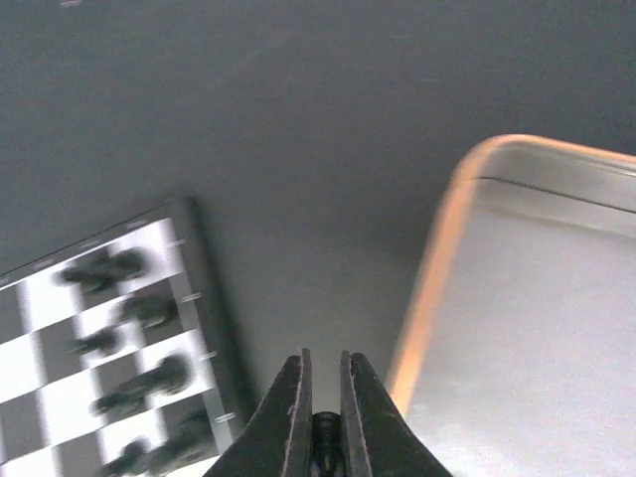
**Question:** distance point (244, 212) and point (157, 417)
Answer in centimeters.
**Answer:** Approximately 11.8 centimeters.

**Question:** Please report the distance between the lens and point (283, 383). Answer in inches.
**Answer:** Approximately 2.9 inches.

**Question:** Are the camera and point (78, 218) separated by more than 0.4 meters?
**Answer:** No.

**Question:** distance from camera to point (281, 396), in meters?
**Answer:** Approximately 0.069 meters.

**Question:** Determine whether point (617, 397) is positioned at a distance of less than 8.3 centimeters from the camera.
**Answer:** No.

